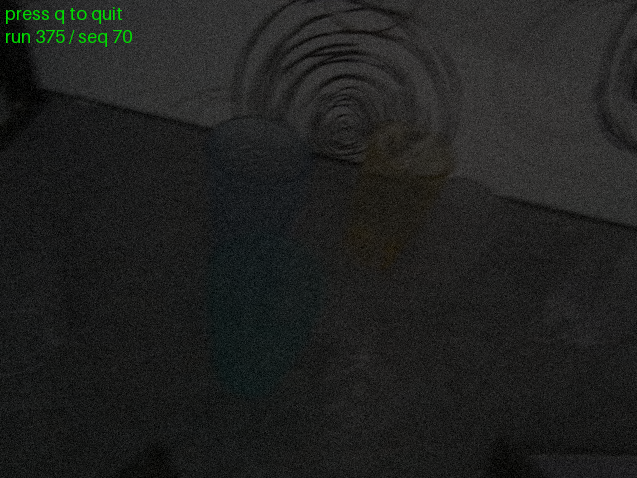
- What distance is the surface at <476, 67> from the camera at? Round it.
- about 53 centimeters
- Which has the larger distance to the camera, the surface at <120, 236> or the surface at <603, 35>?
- the surface at <603, 35>
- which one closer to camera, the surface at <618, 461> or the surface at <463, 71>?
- the surface at <618, 461>
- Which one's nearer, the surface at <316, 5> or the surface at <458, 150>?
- the surface at <316, 5>
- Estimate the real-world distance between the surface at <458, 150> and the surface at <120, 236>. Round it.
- about 47 centimeters
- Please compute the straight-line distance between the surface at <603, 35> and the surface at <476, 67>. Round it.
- about 15 centimeters
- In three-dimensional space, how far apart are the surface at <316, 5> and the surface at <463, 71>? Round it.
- about 21 centimeters
